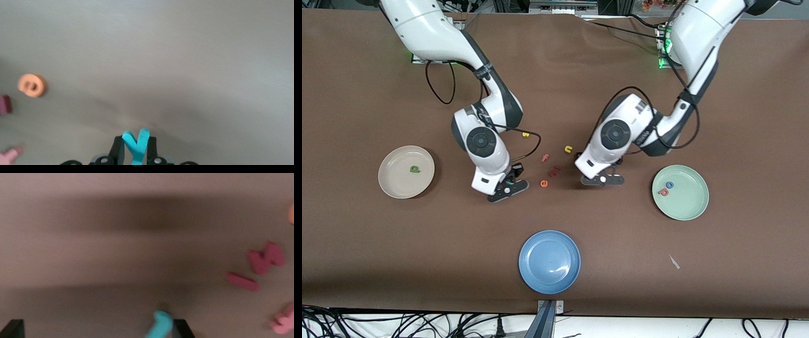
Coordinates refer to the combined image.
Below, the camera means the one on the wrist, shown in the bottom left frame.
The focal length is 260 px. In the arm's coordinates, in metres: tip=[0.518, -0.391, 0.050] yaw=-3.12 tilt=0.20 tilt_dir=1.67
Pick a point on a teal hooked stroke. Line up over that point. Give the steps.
Teal hooked stroke: at (158, 329)
Where the gripper would land: (101, 281)
Gap right in the picture ≈ 0.050 m
Gap up in the picture ≈ -0.047 m
Picture right, in the arm's axes = (cos(yaw), sin(yaw)) = (cos(-3.12), sin(-3.12)) = (-1.000, -0.022)
Picture up, in the arm's axes = (-sin(yaw), cos(yaw)) = (0.022, -1.000)
Move = gap right × picture right + gap up × picture up = 0.050 × (-1.000, -0.022) + (-0.047) × (0.022, -1.000) = (-0.051, 0.046) m
New position = tip + move = (0.518, -0.391) + (-0.051, 0.046) = (0.467, -0.345) m
Length of the move = √((-0.051)² + 0.046²) = 0.069 m
Lined up before the move (within 0.02 m)? 0.069 ≥ 0.02, so no
